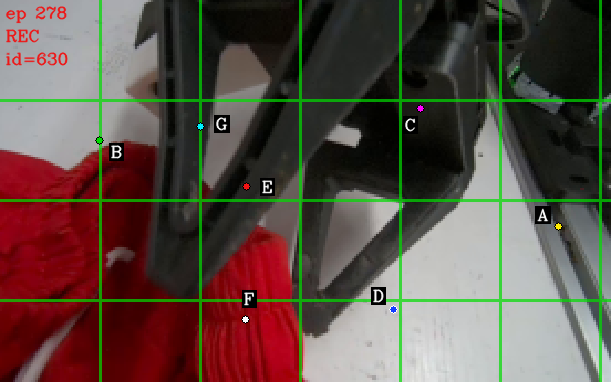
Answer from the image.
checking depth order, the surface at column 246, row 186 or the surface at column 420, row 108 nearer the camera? The surface at column 246, row 186
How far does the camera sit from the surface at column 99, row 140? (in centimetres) 22.9 cm
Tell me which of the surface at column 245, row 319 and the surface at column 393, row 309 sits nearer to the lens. The surface at column 245, row 319
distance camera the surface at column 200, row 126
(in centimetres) 9.2 cm
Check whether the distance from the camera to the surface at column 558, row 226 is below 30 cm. Yes
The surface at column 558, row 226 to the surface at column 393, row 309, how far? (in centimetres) 12.3 cm
